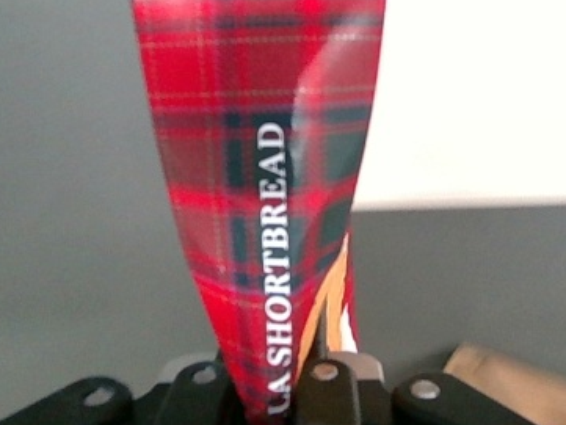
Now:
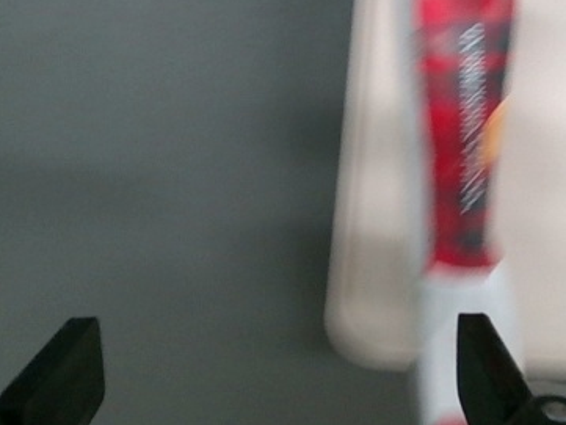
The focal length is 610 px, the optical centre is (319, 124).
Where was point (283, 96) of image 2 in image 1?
hidden
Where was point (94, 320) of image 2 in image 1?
on the gripper
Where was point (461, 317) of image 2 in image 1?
on the gripper
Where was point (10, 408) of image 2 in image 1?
on the gripper
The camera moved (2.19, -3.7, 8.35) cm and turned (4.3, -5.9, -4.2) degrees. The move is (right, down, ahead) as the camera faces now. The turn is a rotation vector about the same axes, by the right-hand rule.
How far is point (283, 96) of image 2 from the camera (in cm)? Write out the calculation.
In image 1: hidden, so can't triangulate
Depth ≈ 32.8 cm
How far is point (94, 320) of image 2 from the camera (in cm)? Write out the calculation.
In image 1: it moves with the camera, so can't triangulate
Depth ≈ 14.7 cm
